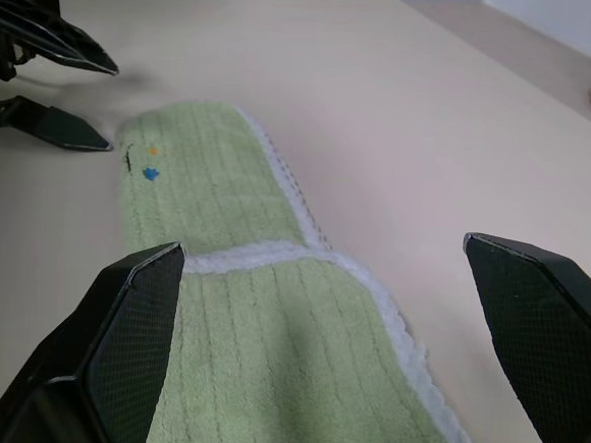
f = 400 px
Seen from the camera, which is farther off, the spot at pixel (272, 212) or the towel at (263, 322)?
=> The spot at pixel (272, 212).
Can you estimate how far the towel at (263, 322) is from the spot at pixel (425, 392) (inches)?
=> 3.2 inches.
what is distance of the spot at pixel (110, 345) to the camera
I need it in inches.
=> 2.4 inches.
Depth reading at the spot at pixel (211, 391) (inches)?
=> 6.6 inches.
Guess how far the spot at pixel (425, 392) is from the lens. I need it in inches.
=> 7.0 inches.
